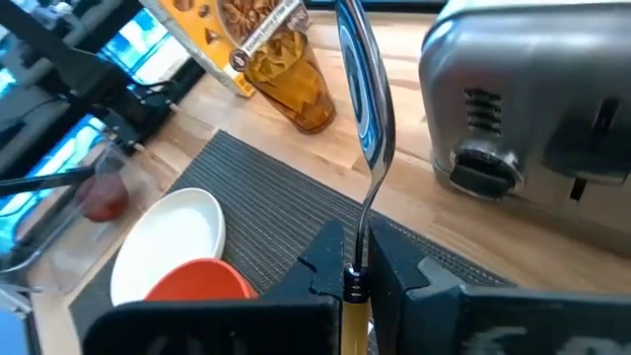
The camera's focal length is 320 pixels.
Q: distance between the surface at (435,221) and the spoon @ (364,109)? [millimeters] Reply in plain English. I get 248 millimeters.
